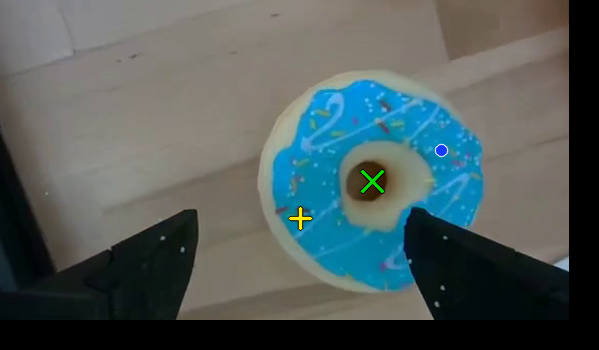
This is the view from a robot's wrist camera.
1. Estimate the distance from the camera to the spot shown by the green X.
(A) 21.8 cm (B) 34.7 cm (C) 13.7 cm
C
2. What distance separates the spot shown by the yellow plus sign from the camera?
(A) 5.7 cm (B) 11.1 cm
B
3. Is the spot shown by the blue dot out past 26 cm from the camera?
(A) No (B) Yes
A
